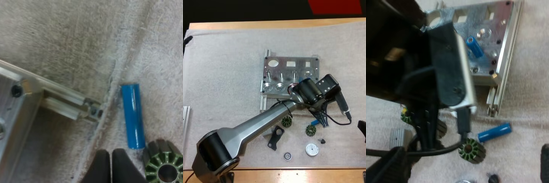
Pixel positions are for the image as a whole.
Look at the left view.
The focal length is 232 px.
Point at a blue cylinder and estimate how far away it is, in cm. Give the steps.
Location: (133, 115)
Edge pixels: (129, 84), (136, 149)
Size in the image = sqrt((136 - 129)^2 + (149 - 84)^2) = 65 px
True size: about 6.5 cm
Distance = focal length * true size / size in the image = 232 * 6.5 / 65 = 23.2 cm
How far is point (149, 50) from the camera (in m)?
0.239
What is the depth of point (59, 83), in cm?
25.0
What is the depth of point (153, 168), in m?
0.208
